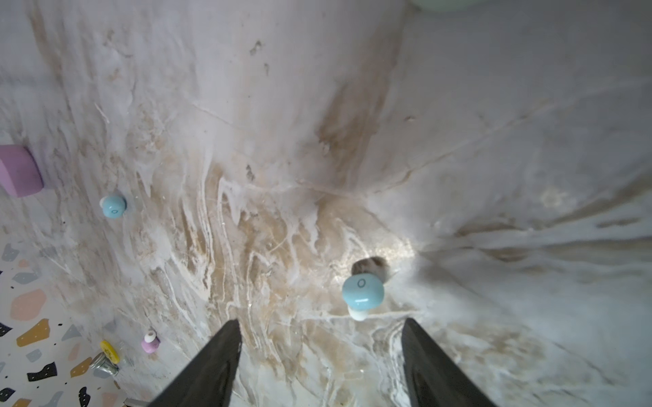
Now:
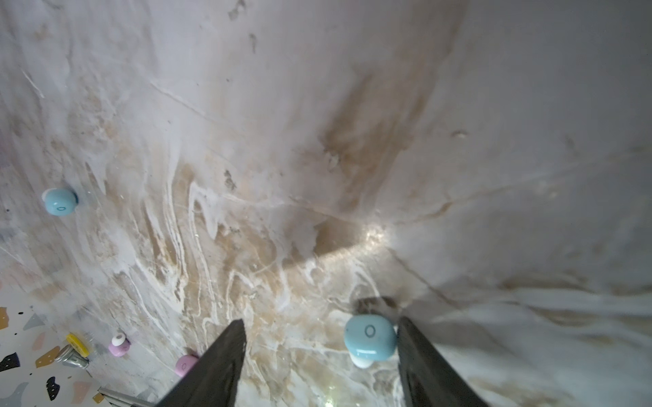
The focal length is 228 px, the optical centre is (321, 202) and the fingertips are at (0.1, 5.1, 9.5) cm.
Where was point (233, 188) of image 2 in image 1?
[252, 179]
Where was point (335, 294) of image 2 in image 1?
[335, 261]
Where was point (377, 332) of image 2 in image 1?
[366, 283]
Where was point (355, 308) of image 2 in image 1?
[351, 271]
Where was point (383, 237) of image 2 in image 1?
[366, 205]
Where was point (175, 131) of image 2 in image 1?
[209, 138]
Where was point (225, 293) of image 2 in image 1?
[245, 275]
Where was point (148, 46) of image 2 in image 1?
[193, 77]
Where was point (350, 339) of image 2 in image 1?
[346, 292]
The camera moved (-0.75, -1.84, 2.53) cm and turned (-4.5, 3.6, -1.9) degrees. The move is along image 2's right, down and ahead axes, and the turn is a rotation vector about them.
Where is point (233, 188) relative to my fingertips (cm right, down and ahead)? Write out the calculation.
In image 1: (252, 179)
Lens distortion: small
Corrected for the turn = (252, 179) rotated by (4.5, -3.6, 1.9) degrees = (236, 157)
Disparity in y = 157 - 188 = -31 px
Pixels from centre = 157 - 202 = -45 px
Depth = (focal length * move down - pixels from centre * move ahead) / disparity = (228 * (-1.84) - (-45) * 2.53) / (-31) = (-419.52 - (-113.85)) / (-31) = -305.67 / (-31) = 9.9 cm
Right of the camera = (x - centre x) * depth / focal length = (233 - 321) * 9.9 / 228 = -3.8 cm
Down from the camera = (y - centre y) * depth / focal length = (188 - 202) * 9.9 / 228 = -0.6 cm
From the fingertips = (right, down, depth) - fingertips = (-3.8, -0.6, 9.9) - (0.1, 5.1, 9.5) = (-3.9, -5.7, 0.4) cm
Between the fingers? no
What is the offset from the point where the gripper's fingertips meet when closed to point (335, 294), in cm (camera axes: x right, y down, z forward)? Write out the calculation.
In image 1: (335, 261)
Lens distortion: small
Corrected for the turn = (335, 261) rotated by (4.5, -3.6, 1.9) degrees = (319, 242)
Disparity in y = 242 - 294 = -52 px
Pixels from centre = 242 - 202 = 40 px
Depth = (focal length * move down - pixels from centre * move ahead) / disparity = (228 * (-1.84) - 40 * 2.53) / (-52) = (-419.52 - 101.2) / (-52) = -520.72 / (-52) = 10.0 cm
Right of the camera ≈ 0.6 cm
Down from the camera ≈ 3.8 cm
From the fingertips = (right, down, depth) - fingertips = (0.6, 3.8, 10.0) - (0.1, 5.1, 9.5) = (0.5, -1.3, 0.5) cm
Between the fingers? maybe
